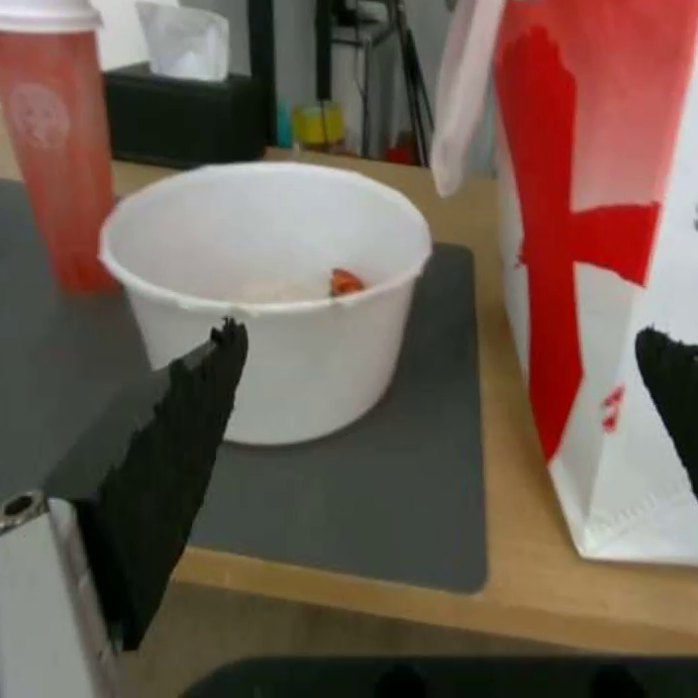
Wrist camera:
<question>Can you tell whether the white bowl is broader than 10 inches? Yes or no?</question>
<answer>no</answer>
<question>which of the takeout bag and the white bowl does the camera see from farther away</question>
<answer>the white bowl</answer>
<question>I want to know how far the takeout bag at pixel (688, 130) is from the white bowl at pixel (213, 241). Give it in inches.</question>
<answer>15.0 inches</answer>
